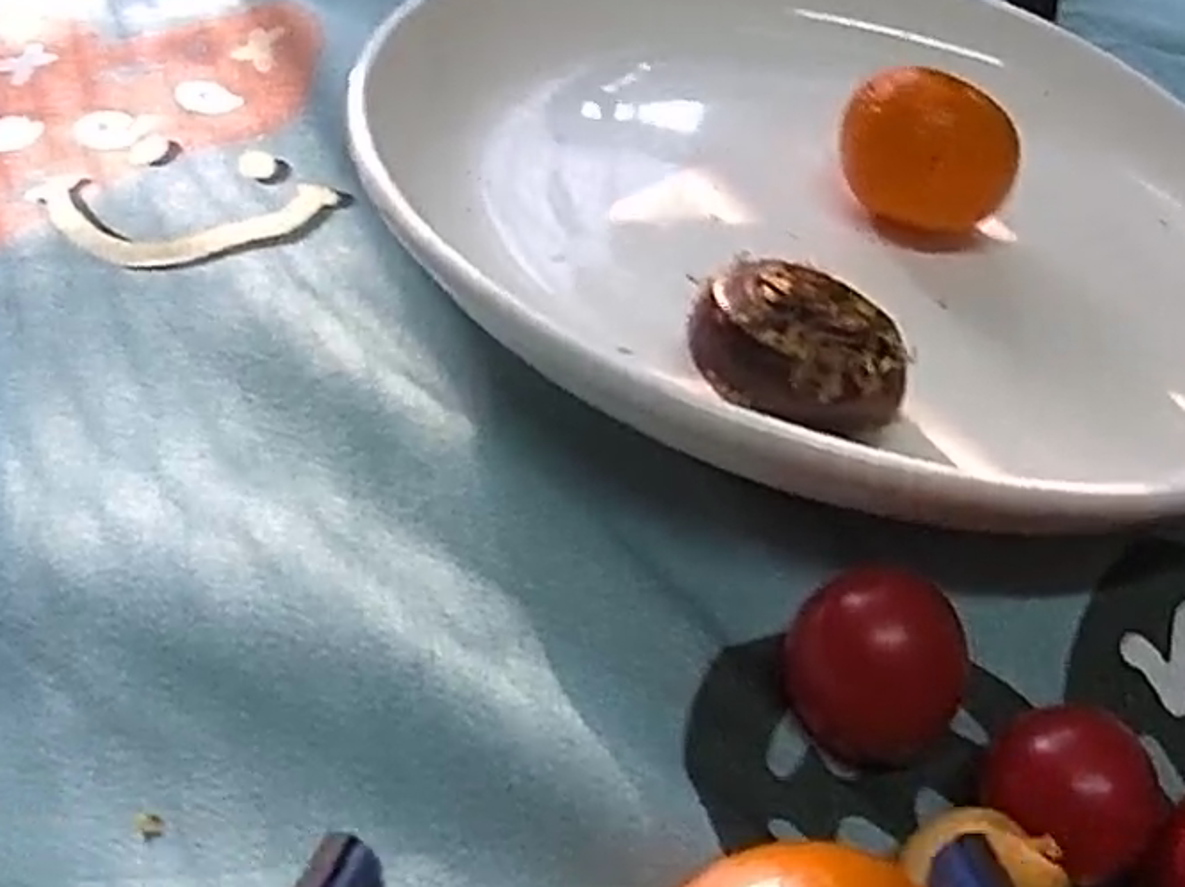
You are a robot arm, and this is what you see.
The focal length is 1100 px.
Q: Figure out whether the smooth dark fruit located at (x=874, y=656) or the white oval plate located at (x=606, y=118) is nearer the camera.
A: the smooth dark fruit
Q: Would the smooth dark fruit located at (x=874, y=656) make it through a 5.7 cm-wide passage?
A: yes
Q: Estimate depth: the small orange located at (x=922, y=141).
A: 244 mm
